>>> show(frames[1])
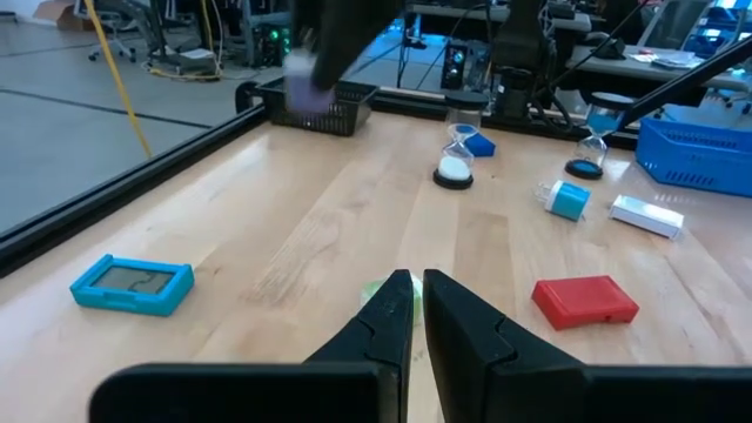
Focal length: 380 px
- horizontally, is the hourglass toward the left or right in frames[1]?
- right
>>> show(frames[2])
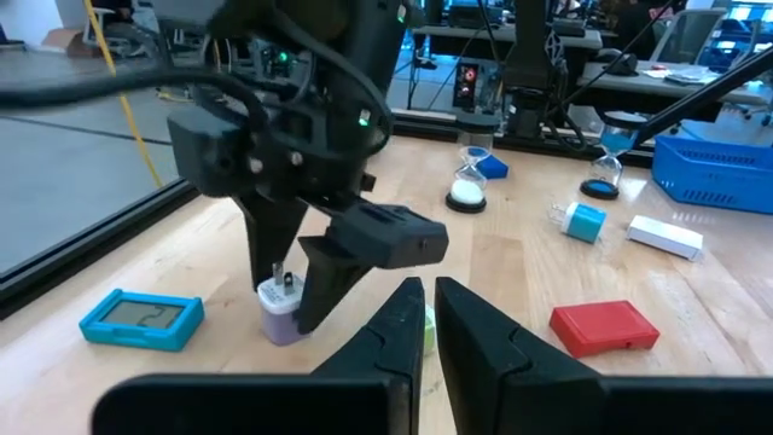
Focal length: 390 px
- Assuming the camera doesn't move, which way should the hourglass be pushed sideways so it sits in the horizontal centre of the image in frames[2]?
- left
